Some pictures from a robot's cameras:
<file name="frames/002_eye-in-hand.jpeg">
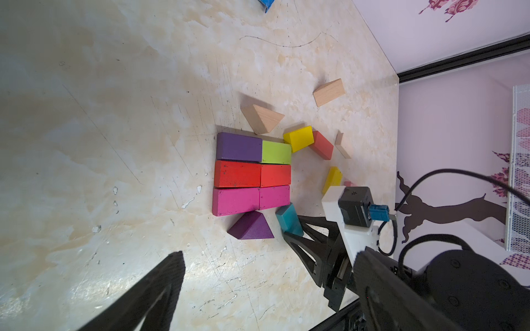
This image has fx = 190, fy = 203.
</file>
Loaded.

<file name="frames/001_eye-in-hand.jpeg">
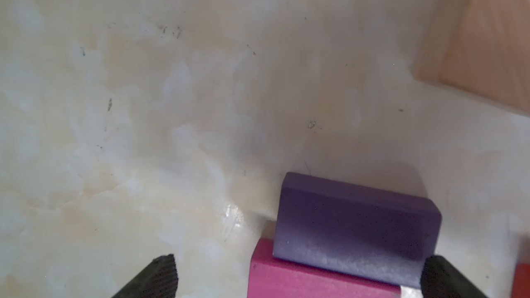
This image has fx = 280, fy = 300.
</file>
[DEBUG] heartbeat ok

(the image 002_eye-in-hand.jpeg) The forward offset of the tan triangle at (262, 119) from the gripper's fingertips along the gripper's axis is 172 millimeters.
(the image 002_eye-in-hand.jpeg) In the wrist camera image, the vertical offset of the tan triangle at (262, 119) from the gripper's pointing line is 23 millimeters up.
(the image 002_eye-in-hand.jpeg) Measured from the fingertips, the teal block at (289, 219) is 199 millimeters away.
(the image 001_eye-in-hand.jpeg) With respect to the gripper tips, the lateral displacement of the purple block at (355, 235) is 24 millimeters right.
